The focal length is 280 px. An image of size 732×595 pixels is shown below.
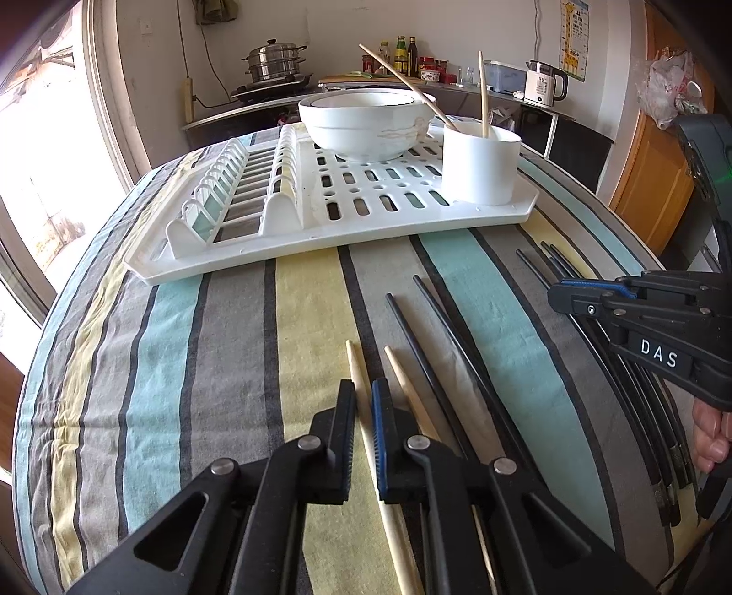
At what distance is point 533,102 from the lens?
81.4 centimetres

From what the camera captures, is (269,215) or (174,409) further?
(269,215)

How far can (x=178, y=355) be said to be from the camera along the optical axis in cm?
14.2

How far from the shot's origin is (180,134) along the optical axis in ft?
2.842

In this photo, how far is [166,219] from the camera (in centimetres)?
23.1

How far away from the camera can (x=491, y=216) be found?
7.37 inches

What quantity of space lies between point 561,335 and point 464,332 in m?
0.067

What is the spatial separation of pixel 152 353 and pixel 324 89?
3.847 ft

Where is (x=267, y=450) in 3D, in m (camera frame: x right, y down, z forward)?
(-0.042, 0.061, 0.111)

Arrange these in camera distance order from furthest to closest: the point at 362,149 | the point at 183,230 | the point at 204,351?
the point at 362,149, the point at 183,230, the point at 204,351

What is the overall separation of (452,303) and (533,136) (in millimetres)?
1662

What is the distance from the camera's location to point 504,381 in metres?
0.127

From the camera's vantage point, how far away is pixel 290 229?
0.191m

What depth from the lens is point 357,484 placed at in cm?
10.1

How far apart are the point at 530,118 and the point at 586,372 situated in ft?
5.637

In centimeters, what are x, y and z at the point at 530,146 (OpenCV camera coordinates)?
(95.1, -95.0, 116.8)

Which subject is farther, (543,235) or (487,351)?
(543,235)

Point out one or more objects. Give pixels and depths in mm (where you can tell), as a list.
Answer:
- steamer pot (274,63)
- rack (366,224): 190 mm
- wooden chopstick (354,361): 137 mm
- cup (481,165): 181 mm
